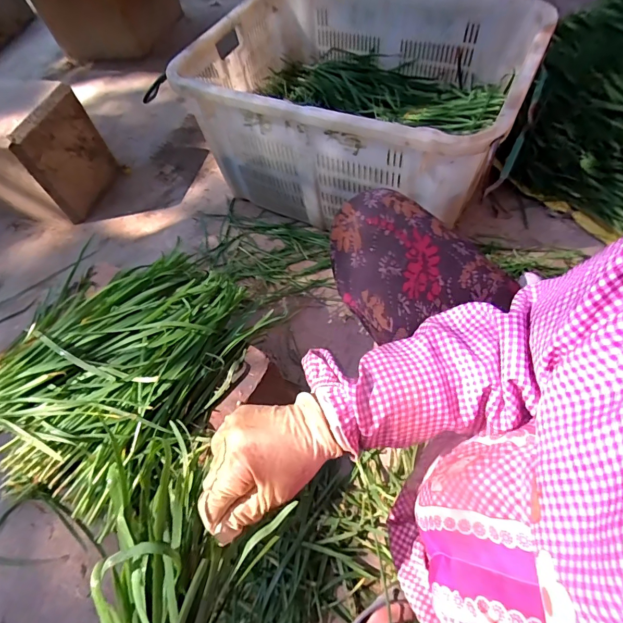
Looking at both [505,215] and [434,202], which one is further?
[505,215]

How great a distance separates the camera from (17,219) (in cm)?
100.1

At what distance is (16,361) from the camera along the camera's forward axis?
0.524 meters

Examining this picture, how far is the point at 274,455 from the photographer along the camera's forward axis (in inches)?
11.32

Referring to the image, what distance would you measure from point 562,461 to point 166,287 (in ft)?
1.847

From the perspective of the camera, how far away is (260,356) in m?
0.569

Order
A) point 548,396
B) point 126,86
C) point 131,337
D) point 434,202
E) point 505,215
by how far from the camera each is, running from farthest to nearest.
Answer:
point 126,86, point 505,215, point 434,202, point 131,337, point 548,396

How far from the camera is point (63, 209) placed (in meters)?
0.955

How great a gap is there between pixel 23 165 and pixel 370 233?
2.920 feet

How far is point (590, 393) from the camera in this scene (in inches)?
9.36

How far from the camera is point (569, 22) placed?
939 mm

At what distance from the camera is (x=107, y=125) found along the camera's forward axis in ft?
3.904

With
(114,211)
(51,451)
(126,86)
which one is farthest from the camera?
(126,86)

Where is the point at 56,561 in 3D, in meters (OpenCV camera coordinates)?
(-0.426, 0.415, 0.636)

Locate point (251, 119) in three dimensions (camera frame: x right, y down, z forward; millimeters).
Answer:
(-117, -369, 704)

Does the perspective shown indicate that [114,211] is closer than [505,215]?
No

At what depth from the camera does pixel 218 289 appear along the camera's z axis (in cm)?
61.5

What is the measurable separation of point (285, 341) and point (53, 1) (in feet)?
4.464

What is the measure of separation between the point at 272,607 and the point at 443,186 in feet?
2.318

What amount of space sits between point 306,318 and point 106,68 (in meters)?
1.235

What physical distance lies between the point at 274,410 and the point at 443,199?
533mm

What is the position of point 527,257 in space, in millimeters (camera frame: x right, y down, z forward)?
(457, -117, 813)
